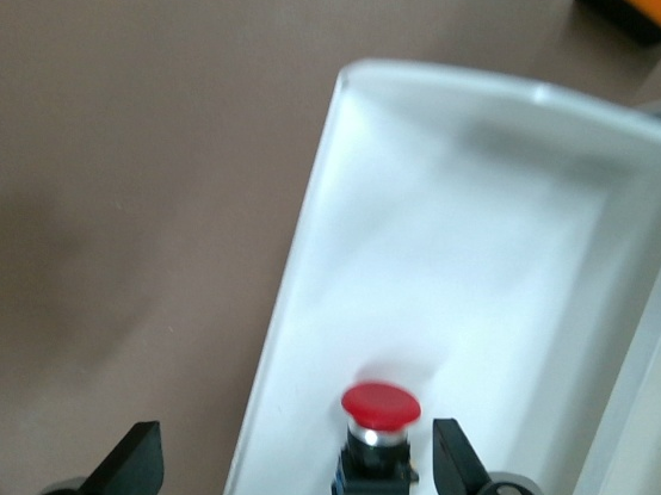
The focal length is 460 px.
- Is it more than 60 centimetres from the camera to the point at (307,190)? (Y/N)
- N.
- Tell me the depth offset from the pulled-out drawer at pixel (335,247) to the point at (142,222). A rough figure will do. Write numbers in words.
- Fourteen centimetres.
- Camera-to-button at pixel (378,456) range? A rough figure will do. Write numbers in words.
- Twenty-one centimetres.
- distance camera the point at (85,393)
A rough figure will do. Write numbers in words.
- Thirty-eight centimetres.
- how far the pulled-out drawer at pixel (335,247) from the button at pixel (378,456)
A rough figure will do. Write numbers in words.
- Ten centimetres.
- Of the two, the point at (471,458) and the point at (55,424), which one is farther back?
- The point at (55,424).
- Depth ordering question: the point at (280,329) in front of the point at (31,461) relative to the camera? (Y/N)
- Y.
